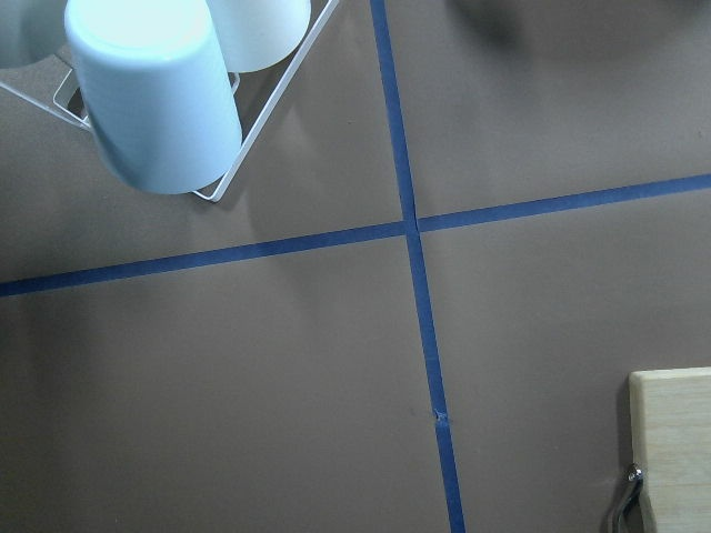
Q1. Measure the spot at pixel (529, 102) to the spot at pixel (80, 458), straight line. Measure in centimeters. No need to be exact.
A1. 40 cm.

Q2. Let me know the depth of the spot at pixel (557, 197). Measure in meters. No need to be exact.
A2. 0.36 m.

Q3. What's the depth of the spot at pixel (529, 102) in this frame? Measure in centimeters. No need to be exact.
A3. 36 cm.

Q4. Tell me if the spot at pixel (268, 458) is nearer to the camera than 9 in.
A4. No.

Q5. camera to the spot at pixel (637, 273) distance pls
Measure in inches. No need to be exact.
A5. 14 in.

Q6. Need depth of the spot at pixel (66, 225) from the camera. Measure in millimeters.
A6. 369 mm.

